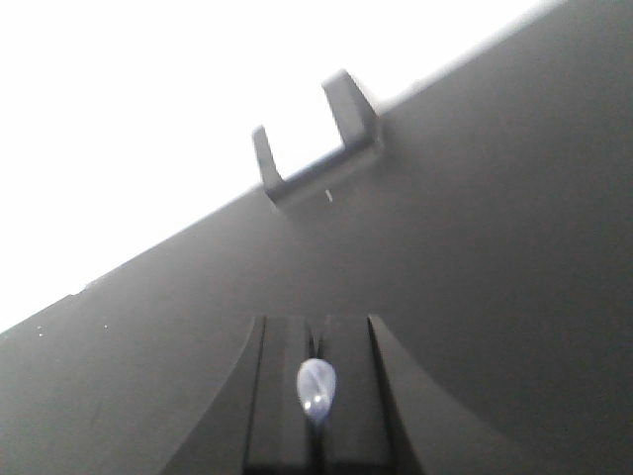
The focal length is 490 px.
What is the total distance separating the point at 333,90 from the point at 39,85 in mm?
375

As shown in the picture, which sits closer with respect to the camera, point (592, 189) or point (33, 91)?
point (592, 189)

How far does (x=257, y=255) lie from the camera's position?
0.54 meters

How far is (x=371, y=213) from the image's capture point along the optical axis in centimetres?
45.3

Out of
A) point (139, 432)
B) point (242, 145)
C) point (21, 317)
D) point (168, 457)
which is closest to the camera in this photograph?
point (168, 457)

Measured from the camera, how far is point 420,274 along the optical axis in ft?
1.17

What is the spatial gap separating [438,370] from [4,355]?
0.82 metres

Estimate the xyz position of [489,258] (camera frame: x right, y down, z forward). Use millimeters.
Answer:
(115, 25, 327)

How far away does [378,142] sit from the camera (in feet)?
1.76

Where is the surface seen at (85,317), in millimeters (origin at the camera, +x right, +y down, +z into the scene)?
(-344, 142, 731)

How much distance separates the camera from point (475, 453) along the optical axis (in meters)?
0.07

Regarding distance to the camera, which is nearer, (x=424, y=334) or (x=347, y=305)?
(x=424, y=334)

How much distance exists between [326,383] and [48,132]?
2.265 ft

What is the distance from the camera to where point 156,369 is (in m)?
0.49

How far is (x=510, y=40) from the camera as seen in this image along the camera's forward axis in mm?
528

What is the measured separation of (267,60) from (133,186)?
279 mm

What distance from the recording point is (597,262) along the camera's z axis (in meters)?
0.28

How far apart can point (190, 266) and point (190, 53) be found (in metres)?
0.26

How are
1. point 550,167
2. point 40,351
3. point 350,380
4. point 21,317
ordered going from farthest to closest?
point 21,317, point 40,351, point 550,167, point 350,380

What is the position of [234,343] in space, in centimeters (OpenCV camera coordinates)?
(-7.3, 11.0, 44.0)

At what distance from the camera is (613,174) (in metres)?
0.31

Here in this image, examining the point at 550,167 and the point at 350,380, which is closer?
the point at 350,380

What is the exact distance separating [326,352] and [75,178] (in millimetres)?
702
